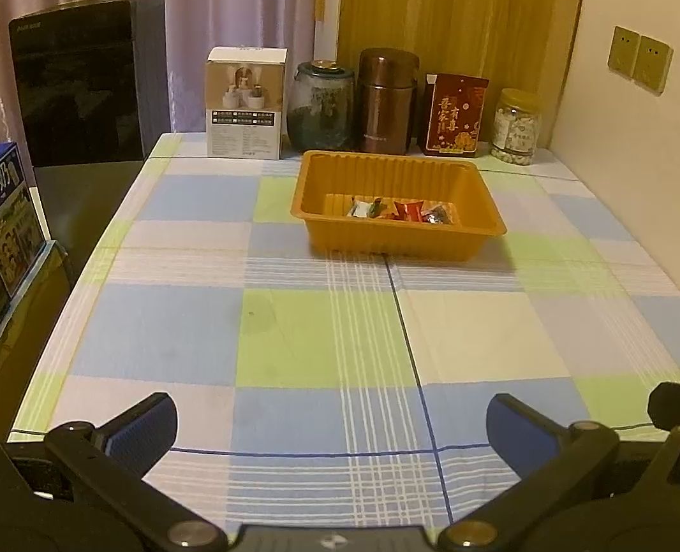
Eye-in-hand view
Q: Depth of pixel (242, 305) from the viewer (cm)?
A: About 53.1 cm
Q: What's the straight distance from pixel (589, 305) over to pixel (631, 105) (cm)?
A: About 42.2 cm
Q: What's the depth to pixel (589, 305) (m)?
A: About 0.575 m
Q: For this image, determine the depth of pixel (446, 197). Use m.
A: About 0.754 m
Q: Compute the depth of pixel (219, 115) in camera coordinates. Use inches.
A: About 30.7 in
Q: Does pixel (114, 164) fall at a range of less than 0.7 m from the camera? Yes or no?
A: No
